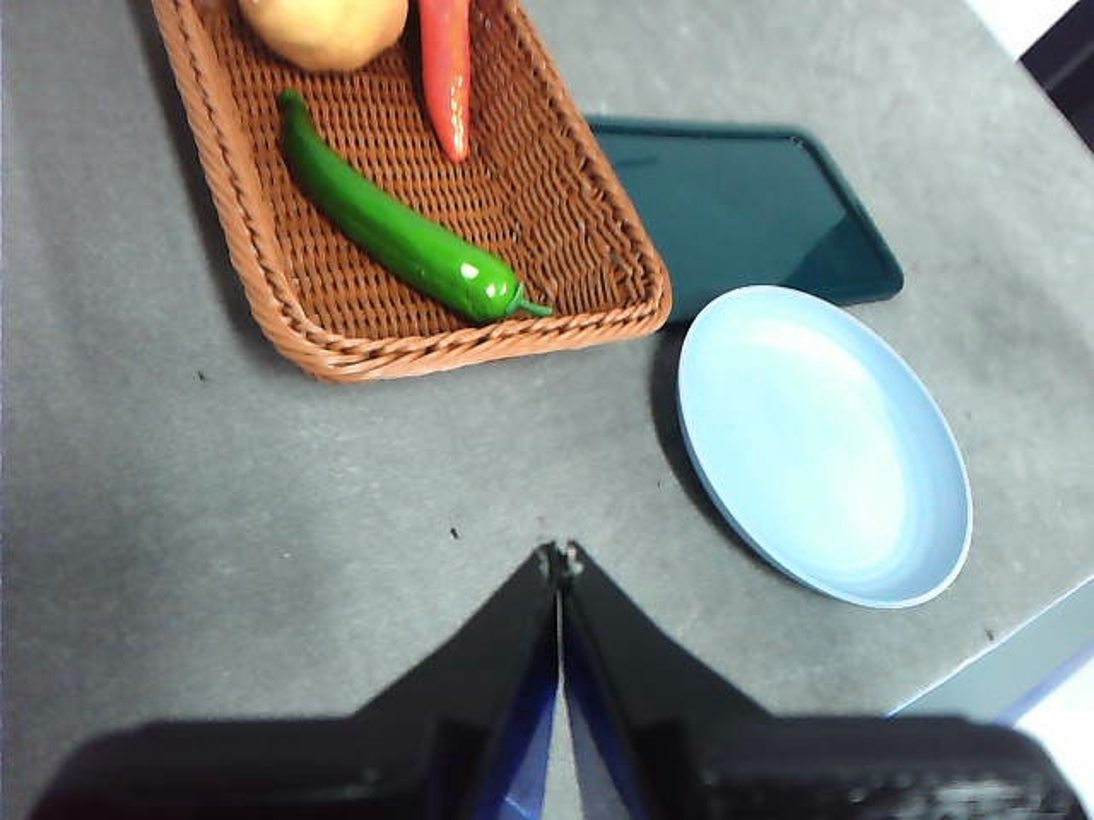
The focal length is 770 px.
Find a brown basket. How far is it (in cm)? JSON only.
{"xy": [255, 255], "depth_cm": 28.8}
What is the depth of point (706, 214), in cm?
51.7
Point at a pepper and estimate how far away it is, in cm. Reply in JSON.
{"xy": [397, 222], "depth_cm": 35.0}
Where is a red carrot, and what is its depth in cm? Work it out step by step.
Location: (445, 70)
Endpoints: (423, 81), (470, 79)
Apparent span = sqrt((470 - 423)^2 + (81 - 79)^2) = 47 px
Actual span ≈ 2.5 cm
Depth = focal length * actual span / apparent span = 770 * 2.5 / 47 = 41.0 cm
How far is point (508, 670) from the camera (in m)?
0.087
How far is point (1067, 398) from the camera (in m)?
0.609
